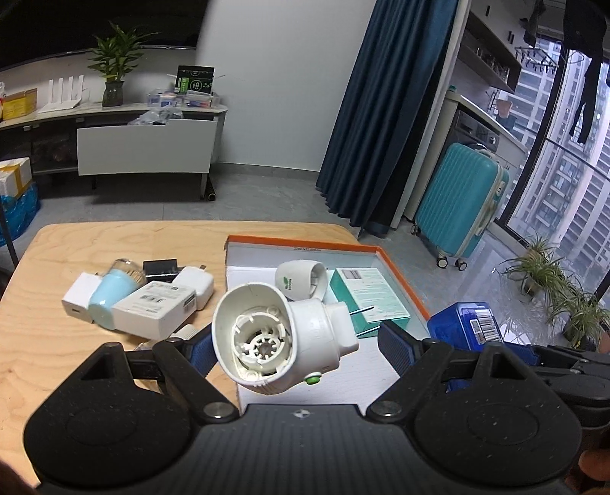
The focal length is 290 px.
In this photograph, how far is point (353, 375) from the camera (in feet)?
0.912

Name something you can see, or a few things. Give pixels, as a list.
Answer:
- counter (38, 343)

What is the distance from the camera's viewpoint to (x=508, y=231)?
2.165m

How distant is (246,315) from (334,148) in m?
1.604

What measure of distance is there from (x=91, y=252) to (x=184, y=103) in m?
1.067

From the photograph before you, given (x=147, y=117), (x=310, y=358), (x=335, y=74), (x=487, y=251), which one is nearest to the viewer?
(x=310, y=358)

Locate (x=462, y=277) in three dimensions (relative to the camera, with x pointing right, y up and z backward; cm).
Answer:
(85.7, -8.7, -137.1)

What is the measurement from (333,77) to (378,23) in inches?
17.85

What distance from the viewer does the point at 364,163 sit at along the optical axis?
4.421ft

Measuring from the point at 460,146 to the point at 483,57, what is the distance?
129.8 centimetres

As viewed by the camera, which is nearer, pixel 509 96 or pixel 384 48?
pixel 384 48

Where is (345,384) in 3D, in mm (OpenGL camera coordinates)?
(42, -124, -267)

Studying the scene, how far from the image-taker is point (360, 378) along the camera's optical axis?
27.6 centimetres

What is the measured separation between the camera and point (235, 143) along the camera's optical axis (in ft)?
5.115

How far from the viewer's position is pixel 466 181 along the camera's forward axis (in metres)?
1.203

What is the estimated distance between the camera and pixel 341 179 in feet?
4.783

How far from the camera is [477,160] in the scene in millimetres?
1132

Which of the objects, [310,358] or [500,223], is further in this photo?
[500,223]
